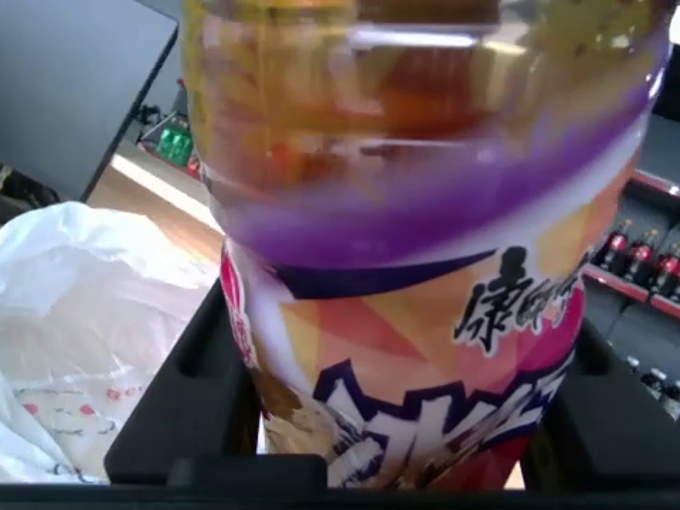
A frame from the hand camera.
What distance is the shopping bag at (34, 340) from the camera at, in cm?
approximately 43.4 centimeters
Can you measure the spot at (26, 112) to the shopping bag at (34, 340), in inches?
approximately 14.8 inches
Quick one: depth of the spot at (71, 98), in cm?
approximately 64.0 centimeters
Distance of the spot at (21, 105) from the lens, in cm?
approximately 64.4 centimeters
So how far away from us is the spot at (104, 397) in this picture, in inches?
approximately 17.3 inches
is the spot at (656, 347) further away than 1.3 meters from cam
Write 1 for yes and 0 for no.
1
